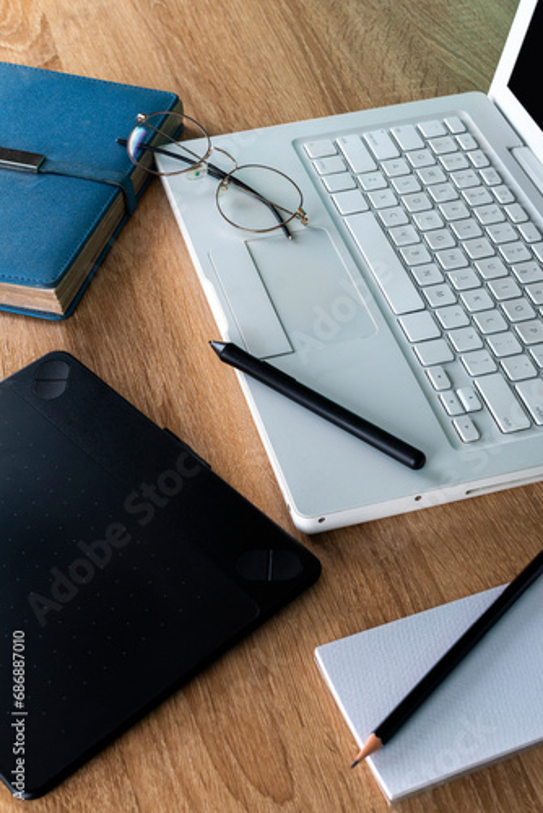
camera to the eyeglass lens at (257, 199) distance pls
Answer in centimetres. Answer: about 75.5 centimetres
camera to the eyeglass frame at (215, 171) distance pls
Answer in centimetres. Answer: about 76.6 centimetres
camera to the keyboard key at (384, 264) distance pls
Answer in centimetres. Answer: about 72.6 centimetres
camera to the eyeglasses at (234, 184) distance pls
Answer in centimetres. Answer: about 76.1 centimetres
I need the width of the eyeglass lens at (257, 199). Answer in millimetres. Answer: about 51 millimetres
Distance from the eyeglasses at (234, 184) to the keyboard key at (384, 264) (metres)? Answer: about 0.109 metres
